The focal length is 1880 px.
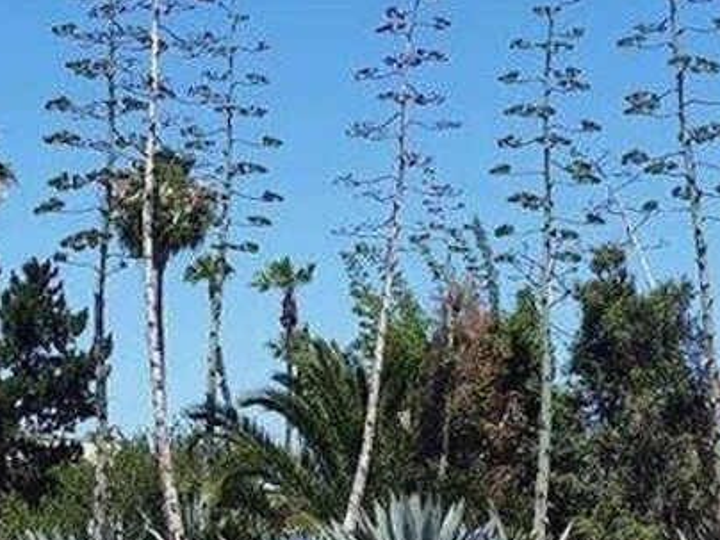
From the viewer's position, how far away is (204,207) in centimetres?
3878

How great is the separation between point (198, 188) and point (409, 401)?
17.6ft

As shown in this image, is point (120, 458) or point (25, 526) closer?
point (25, 526)

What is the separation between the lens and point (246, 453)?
31018mm

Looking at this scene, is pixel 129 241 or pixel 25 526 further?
pixel 129 241

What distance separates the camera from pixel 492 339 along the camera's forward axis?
1317 inches

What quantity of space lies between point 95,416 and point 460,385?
8.44 meters

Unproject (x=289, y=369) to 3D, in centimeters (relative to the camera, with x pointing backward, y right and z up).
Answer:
(-3308, -124, -176)

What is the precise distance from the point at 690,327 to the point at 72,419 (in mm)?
12868

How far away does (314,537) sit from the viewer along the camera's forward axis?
21993 mm

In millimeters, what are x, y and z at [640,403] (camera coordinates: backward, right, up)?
(-32225, 4795, -2285)

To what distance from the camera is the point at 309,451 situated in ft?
103

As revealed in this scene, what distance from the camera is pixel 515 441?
109ft

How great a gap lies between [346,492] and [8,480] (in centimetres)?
952

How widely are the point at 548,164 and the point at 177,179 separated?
6312mm

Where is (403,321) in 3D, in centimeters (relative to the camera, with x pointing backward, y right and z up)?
(-3436, 80, -94)

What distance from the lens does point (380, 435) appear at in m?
31.8

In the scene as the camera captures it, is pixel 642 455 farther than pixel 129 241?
No

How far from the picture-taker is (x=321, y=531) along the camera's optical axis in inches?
813

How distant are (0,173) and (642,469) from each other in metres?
21.8

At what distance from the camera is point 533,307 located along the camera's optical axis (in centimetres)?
3403
